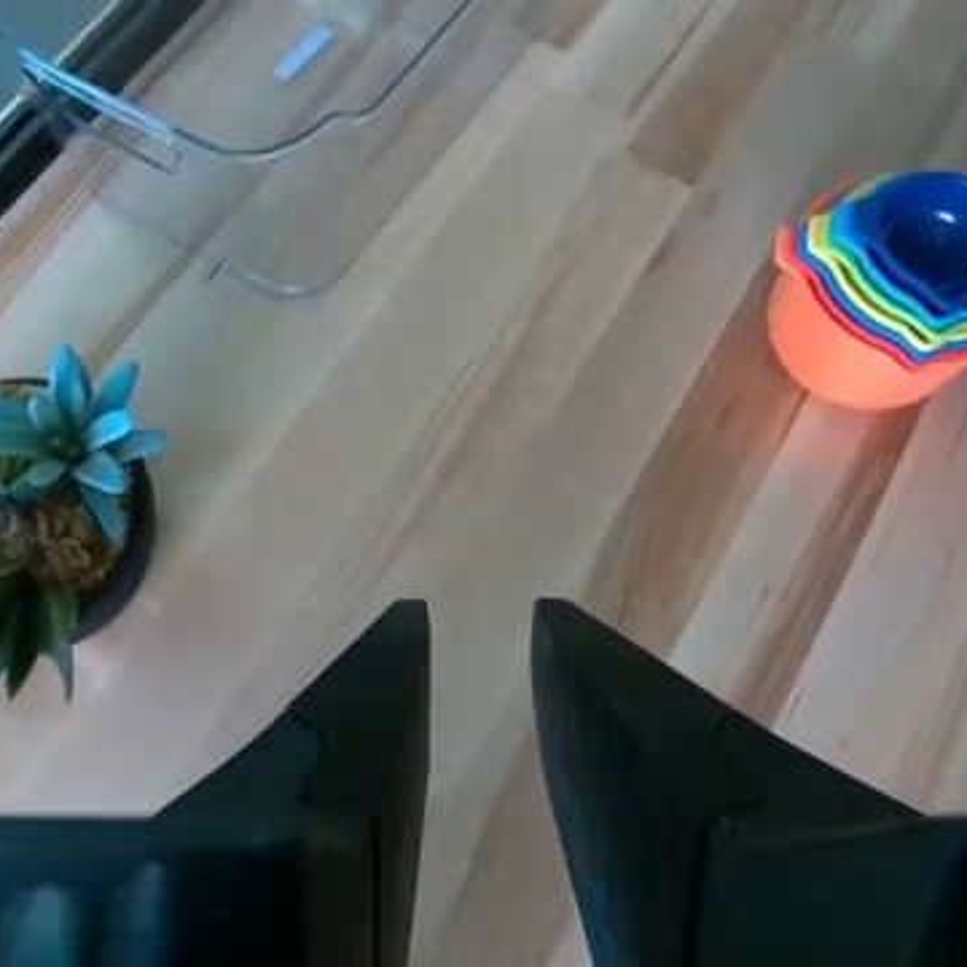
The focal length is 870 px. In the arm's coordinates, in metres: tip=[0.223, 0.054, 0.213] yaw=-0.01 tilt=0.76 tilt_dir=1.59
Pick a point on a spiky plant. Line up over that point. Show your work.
Spiky plant: pixel (60, 428)
Spot straight below the gripper: (459, 792)
Error right in the image ≈ -0.124 m
Error up in the image ≈ 0.101 m
Image right, in the arm's axes = (cos(yaw), sin(yaw)) = (cos(-0.01), sin(-0.01)) = (1.000, -0.010)
Image up, in the arm's axes = (-sin(yaw), cos(yaw)) = (0.010, 1.000)
Move = error right × image right + error up × image up = -0.124 × (1.000, -0.010) + 0.101 × (0.010, 1.000) = (-0.123, 0.102) m
Goal = tip + move = (0.223, 0.054) + (-0.123, 0.102) = (0.100, 0.156) m
Distance to move = √((-0.123)² + 0.102²) = 0.160 m
Lined up before moving (within 0.02 m)? 0.160 ≥ 0.02, so no
